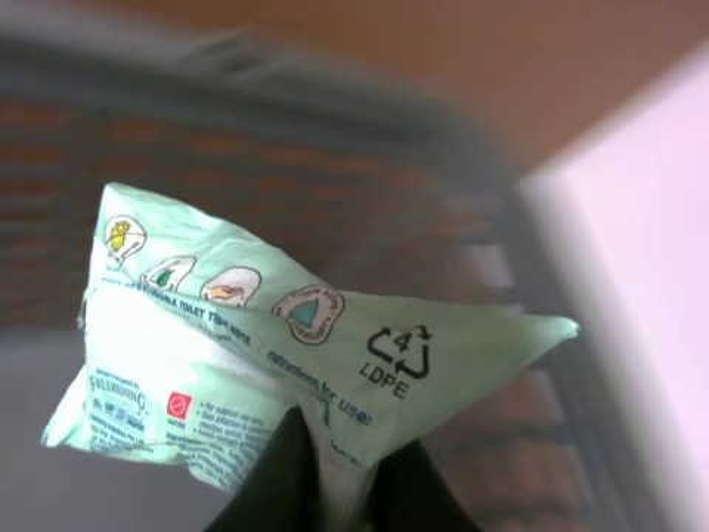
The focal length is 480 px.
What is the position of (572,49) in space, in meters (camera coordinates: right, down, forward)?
(0.180, -0.179, 0.403)

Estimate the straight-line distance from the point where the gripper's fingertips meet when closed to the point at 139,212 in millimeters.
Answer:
62

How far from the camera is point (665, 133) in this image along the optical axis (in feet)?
1.58

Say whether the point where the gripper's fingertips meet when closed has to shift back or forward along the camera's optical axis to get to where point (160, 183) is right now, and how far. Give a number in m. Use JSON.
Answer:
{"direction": "forward", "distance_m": 0.141}

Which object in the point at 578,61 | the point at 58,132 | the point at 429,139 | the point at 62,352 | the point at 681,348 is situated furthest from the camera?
the point at 681,348

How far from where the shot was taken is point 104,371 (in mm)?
101

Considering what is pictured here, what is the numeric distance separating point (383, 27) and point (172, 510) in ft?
1.17

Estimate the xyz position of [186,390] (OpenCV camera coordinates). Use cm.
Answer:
(-3.4, 2.5, 9.5)

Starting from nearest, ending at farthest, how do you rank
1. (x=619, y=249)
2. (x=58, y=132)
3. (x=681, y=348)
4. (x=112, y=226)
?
1. (x=112, y=226)
2. (x=58, y=132)
3. (x=681, y=348)
4. (x=619, y=249)

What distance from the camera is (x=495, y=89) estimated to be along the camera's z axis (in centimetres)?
41.3

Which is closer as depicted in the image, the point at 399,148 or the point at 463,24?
the point at 399,148

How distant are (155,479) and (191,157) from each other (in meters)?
0.23

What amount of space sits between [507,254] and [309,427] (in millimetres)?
221

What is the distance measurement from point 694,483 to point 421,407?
1.728 feet

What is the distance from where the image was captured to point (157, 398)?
98mm

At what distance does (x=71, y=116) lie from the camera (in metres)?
0.19

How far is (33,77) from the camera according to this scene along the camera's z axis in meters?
0.17

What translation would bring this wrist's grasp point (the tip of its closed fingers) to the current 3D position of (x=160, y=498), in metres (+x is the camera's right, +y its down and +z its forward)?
(-0.127, 0.124, 0.222)

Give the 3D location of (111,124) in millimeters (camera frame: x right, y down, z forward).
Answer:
(-104, -60, 199)

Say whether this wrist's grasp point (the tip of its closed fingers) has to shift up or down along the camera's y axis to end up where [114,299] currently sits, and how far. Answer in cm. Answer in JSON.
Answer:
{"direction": "up", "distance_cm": 2.7}

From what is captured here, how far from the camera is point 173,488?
12.75 inches

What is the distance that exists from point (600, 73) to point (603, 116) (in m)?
0.07

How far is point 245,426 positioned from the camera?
0.09 m

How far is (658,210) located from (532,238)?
30.6 cm

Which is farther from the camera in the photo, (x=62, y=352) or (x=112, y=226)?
(x=62, y=352)

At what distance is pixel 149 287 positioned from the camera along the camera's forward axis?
9.4 cm

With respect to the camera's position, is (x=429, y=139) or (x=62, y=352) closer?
(x=429, y=139)
